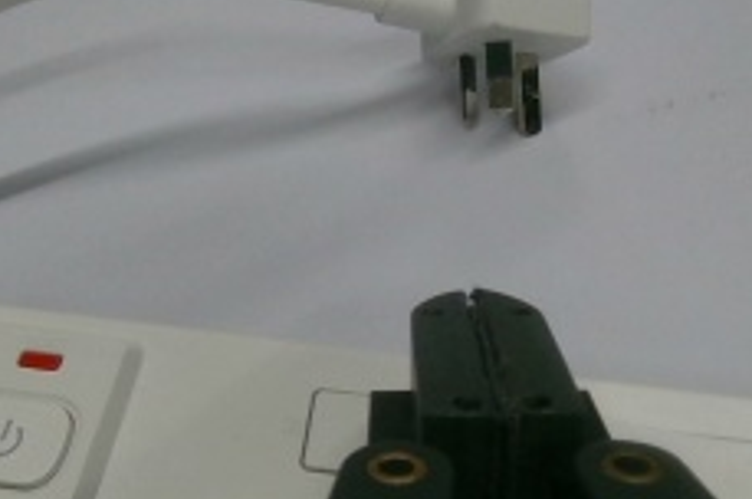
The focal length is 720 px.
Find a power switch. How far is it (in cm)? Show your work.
Location: (8, 431)
Opposite edges: (0, 483), (10, 395)
Size in pixels = √((10 - 0)² + (483 - 395)²) = 89 px
Real size ≈ 1.4 cm
Depth = focal length · real size / size in pixels = 720 · 1.4 / 89 = 11.3 cm
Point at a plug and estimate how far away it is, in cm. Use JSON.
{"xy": [500, 14], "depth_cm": 16.5}
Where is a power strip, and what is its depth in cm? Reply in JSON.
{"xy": [110, 451], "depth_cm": 10.8}
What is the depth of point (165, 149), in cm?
17.8
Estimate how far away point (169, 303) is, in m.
0.15
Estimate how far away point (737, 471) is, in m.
0.11
